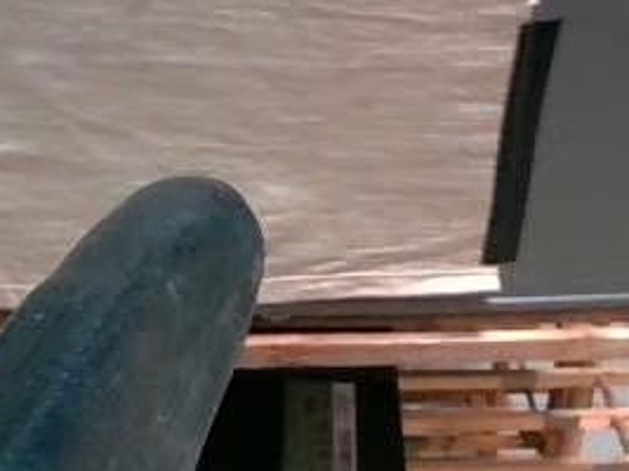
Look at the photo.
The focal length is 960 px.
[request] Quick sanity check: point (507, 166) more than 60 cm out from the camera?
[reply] No.
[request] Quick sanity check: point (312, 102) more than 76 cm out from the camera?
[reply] No.
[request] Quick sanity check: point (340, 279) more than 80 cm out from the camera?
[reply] No.
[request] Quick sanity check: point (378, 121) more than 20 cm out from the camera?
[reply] Yes.
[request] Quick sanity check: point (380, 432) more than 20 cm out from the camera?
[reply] Yes.
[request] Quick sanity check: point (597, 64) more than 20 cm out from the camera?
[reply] Yes.
